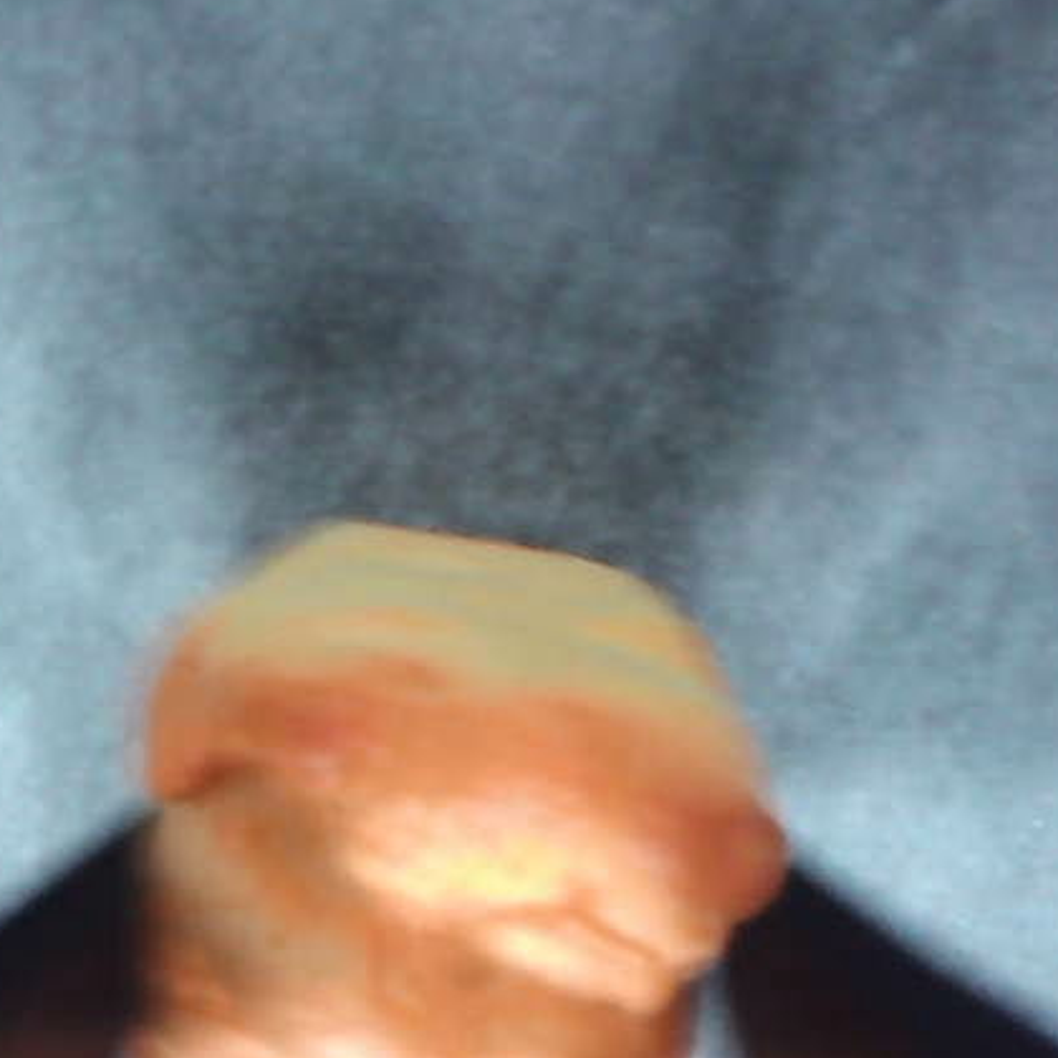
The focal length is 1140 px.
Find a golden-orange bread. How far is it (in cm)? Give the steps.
Pixel: (453, 778)
Endpoints: (157, 830), (780, 868)
Apparent size = sqrt((780 - 157)^2 + (868 - 830)^2) = 624 px
Real size: about 5.2 cm
Depth = focal length * real size / apparent size = 1140 * 5.2 / 624 = 9.5 cm
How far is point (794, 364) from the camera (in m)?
0.114
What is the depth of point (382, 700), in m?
0.098
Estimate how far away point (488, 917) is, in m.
0.095
